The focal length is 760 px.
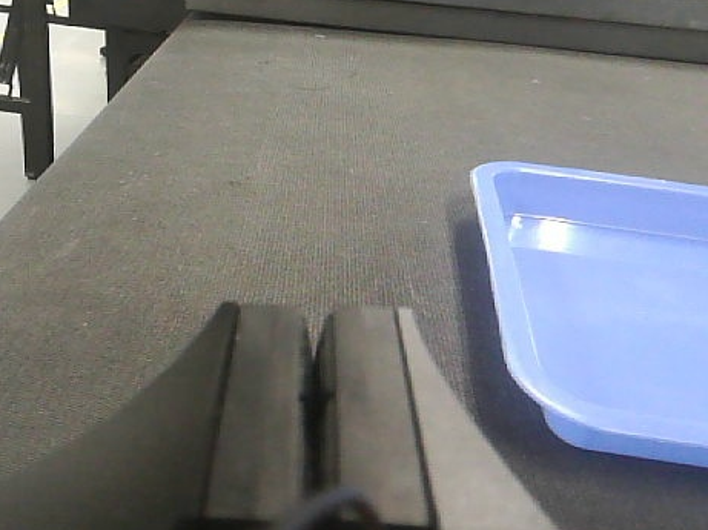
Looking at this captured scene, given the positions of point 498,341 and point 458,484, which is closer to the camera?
point 458,484

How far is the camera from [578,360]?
0.381 metres

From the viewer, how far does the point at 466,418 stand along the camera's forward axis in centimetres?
9.0

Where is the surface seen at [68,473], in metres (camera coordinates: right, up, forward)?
(-0.026, -0.019, 0.070)

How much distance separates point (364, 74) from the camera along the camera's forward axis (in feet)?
2.609

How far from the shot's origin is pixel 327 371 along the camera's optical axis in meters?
0.096

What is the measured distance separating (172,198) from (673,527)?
0.330 meters

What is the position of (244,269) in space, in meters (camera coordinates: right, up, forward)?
(-0.060, -0.003, 0.419)

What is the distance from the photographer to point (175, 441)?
7.7 cm

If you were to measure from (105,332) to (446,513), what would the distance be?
306 mm

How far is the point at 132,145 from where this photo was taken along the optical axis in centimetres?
56.1

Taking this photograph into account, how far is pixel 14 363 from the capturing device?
1.073 ft

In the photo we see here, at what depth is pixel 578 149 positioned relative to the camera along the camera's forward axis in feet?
2.169

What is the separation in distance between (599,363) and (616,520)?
97 mm

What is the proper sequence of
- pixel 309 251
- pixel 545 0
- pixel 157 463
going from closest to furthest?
pixel 157 463 < pixel 309 251 < pixel 545 0

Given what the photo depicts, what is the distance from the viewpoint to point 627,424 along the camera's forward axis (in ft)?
0.997

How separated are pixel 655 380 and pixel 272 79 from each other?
1.638 ft

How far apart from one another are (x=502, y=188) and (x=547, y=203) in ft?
0.106

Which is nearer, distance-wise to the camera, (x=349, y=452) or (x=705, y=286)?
(x=349, y=452)

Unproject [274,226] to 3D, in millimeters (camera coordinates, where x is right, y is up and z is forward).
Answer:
(-50, 24, 469)

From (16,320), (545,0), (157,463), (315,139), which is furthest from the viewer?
(545,0)

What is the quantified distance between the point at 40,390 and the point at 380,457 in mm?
269

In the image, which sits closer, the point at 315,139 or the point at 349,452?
the point at 349,452
